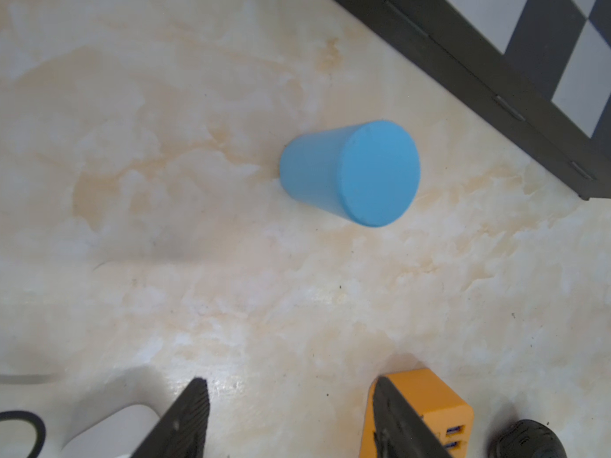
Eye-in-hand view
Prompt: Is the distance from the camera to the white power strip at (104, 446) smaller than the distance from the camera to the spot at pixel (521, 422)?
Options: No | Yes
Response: Yes

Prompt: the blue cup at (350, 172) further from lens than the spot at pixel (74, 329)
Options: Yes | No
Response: No

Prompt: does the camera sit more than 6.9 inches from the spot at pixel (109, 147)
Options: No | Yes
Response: No

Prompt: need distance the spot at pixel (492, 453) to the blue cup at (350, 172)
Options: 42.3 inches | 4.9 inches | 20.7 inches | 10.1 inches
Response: 10.1 inches

